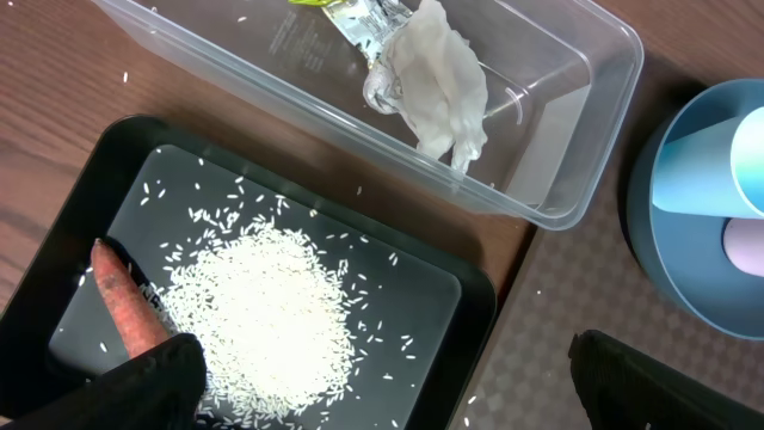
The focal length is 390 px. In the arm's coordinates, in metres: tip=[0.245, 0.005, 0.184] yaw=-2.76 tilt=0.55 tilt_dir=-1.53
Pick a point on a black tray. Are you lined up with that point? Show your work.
Black tray: at (433, 302)
Spot straight below the gripper: (330, 275)
Error right in the picture ≈ 0.079 m
Error up in the picture ≈ -0.021 m
Picture right, in the arm's axes = (cos(yaw), sin(yaw)) = (cos(-2.76), sin(-2.76)) = (-0.928, -0.372)
Picture up, in the arm's axes = (-sin(yaw), cos(yaw)) = (0.372, -0.928)
Move = error right × picture right + error up × picture up = 0.079 × (-0.928, -0.372) + (-0.021) × (0.372, -0.928) = (-0.081, -0.010) m
Target = tip + move = (0.245, 0.005) + (-0.081, -0.010) = (0.164, -0.005) m
Distance to move = √((-0.081)² + (-0.010)²) = 0.082 m
Lined up (within 0.02 m)? 0.082 ≥ 0.02, so no
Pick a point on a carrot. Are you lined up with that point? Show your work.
Carrot: at (136, 321)
Spot straight below the gripper: (330, 275)
Error right in the picture ≈ -0.122 m
Error up in the picture ≈ -0.027 m
Picture right, in the arm's axes = (cos(yaw), sin(yaw)) = (cos(-2.76), sin(-2.76)) = (-0.928, -0.372)
Picture up, in the arm's axes = (-sin(yaw), cos(yaw)) = (0.372, -0.928)
Move = error right × picture right + error up × picture up = -0.122 × (-0.928, -0.372) + (-0.027) × (0.372, -0.928) = (0.103, 0.070) m
Target = tip + move = (0.245, 0.005) + (0.103, 0.070) = (0.348, 0.075) m
Distance to move = √(0.103² + 0.070²) = 0.125 m
Lined up (within 0.02 m)? 0.125 ≥ 0.02, so no
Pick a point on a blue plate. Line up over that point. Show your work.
Blue plate: at (690, 270)
Spot straight below the gripper: (330, 275)
Error right in the picture ≈ 0.311 m
Error up in the picture ≈ 0.002 m
Picture right, in the arm's axes = (cos(yaw), sin(yaw)) = (cos(-2.76), sin(-2.76)) = (-0.928, -0.372)
Picture up, in the arm's axes = (-sin(yaw), cos(yaw)) = (0.372, -0.928)
Move = error right × picture right + error up × picture up = 0.311 × (-0.928, -0.372) + 0.002 × (0.372, -0.928) = (-0.288, -0.118) m
Target = tip + move = (0.245, 0.005) + (-0.288, -0.118) = (-0.043, -0.113) m
Distance to move = √((-0.288)² + (-0.118)²) = 0.311 m
Lined up to begin with (within 0.02 m)? 0.311 ≥ 0.02, so no
